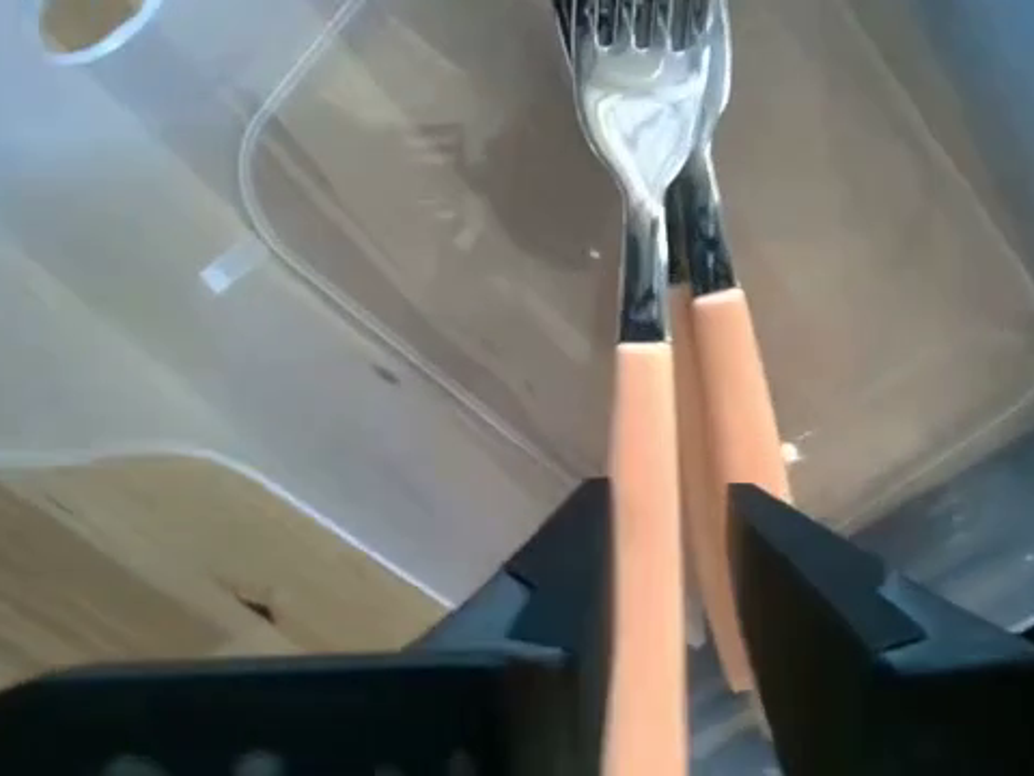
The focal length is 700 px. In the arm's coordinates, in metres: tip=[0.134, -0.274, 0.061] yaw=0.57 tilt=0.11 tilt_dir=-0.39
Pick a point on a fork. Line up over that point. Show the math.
Fork: at (638, 46)
Where the gripper would land: (687, 507)
Offset right in the picture ≈ -0.005 m
Offset up in the picture ≈ 0.065 m
Picture right, in the arm's axes = (cos(yaw), sin(yaw)) = (cos(0.57), sin(0.57)) = (0.842, 0.540)
Picture up, in the arm's axes = (-sin(yaw), cos(yaw)) = (-0.540, 0.842)
Move = offset right × picture right + offset up × picture up = -0.005 × (0.842, 0.540) + 0.065 × (-0.540, 0.842) = (-0.039, 0.052) m
New position = tip + move = (0.134, -0.274) + (-0.039, 0.052) = (0.095, -0.222) m
Distance to move = √((-0.039)² + 0.052²) = 0.065 m
Already lined up (within 0.02 m)? 0.065 ≥ 0.02, so no
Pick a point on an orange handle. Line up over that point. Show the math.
Orange handle: at (647, 621)
Where the gripper would land: (687, 507)
Offset right in the picture ≈ -0.006 m
Offset up in the picture ≈ -0.015 m
Picture right, in the arm's axes = (cos(yaw), sin(yaw)) = (cos(0.57), sin(0.57)) = (0.842, 0.540)
Picture up, in the arm's axes = (-sin(yaw), cos(yaw)) = (-0.540, 0.842)
Move = offset right × picture right + offset up × picture up = -0.006 × (0.842, 0.540) + (-0.015) × (-0.540, 0.842) = (0.003, -0.016) m
New position = tip + move = (0.134, -0.274) + (0.003, -0.016) = (0.137, -0.290) m
Distance to move = √(0.003² + (-0.016)²) = 0.016 m
Already lined up (within 0.02 m)? 0.016 < 0.02, so yes
